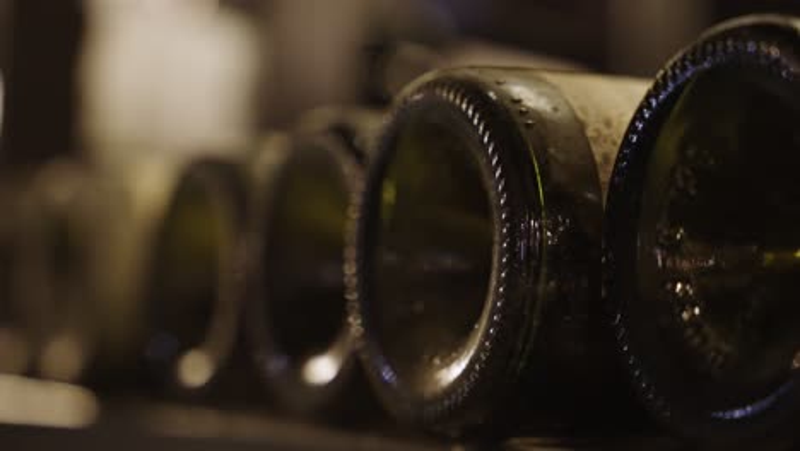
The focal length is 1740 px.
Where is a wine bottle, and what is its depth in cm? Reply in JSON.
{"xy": [489, 250], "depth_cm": 40.8}
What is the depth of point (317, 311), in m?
0.497
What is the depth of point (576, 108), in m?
0.381
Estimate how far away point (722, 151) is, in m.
0.366
